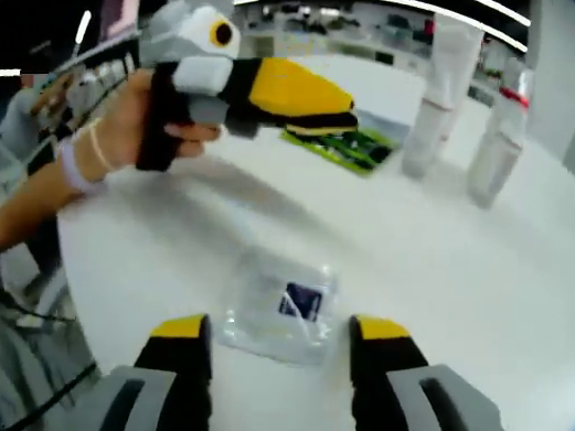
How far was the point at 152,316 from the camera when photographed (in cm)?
12.4

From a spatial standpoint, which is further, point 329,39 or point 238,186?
point 329,39

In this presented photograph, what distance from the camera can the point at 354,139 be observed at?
26.3 centimetres

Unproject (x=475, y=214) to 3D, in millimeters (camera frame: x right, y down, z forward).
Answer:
(199, -1, 190)

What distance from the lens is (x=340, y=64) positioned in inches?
25.92

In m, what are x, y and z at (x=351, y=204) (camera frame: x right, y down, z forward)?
(0.054, -0.009, 0.194)

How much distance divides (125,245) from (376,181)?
236 millimetres

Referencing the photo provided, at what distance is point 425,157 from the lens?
7.85 inches

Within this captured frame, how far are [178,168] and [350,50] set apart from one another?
2.720 meters

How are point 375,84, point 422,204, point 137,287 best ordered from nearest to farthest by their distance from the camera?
point 137,287 < point 422,204 < point 375,84

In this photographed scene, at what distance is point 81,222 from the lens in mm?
175

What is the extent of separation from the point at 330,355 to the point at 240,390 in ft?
0.180

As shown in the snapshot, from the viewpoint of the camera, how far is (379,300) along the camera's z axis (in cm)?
13.7

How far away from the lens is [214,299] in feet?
0.447

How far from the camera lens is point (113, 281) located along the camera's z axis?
0.137 m

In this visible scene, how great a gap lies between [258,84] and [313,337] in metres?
0.140

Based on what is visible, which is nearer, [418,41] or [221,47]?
[221,47]

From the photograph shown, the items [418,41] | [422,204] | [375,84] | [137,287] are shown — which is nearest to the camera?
[137,287]

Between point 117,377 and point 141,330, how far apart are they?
0.080 m

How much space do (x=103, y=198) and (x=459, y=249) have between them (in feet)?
1.165

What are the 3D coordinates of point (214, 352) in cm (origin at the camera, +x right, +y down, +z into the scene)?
(-4.2, 7.9, 11.4)

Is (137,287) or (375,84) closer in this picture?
(137,287)

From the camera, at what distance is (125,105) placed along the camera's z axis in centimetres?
13.2
